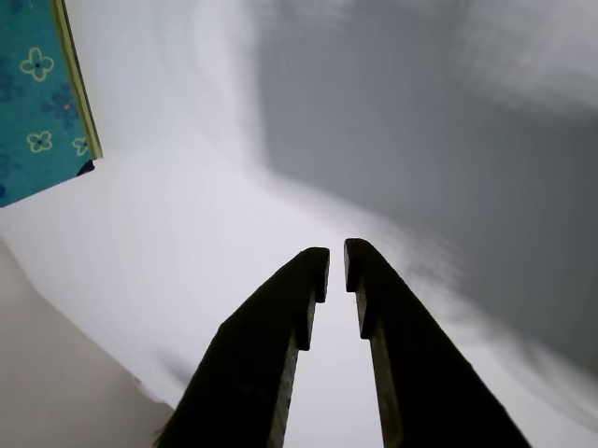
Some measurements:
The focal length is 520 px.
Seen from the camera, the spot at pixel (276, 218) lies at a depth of 183mm.
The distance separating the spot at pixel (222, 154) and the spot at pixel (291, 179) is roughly 32mm.
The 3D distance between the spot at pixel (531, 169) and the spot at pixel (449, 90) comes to 29mm.
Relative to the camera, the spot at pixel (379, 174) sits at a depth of 150mm.
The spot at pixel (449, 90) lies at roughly 125mm from the camera.
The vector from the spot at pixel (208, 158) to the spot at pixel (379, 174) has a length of 72mm.
